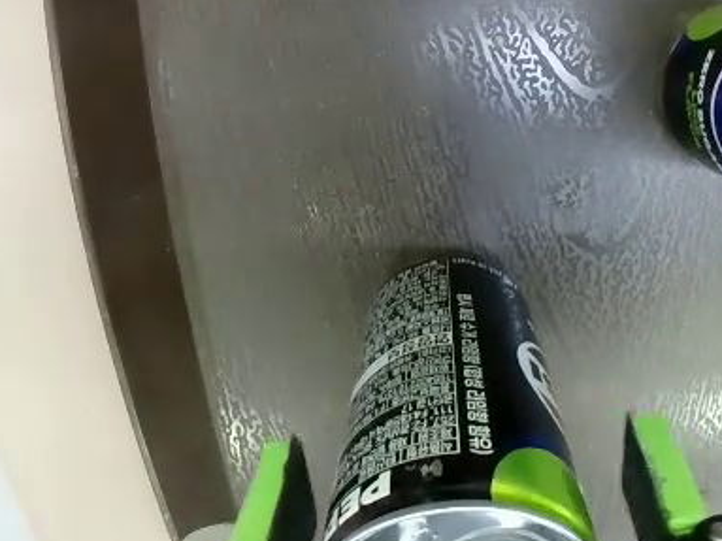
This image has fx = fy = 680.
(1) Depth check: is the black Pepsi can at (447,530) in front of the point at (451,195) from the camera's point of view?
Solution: Yes
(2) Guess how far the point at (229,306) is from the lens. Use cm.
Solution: Its depth is about 22.2 cm.
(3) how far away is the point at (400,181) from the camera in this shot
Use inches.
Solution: The point at (400,181) sits about 8.0 in away.
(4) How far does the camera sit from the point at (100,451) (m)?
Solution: The camera is 0.259 m from the point at (100,451).
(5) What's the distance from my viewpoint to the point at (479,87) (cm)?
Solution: About 19.1 cm from the camera.
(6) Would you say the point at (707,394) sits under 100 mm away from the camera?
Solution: No
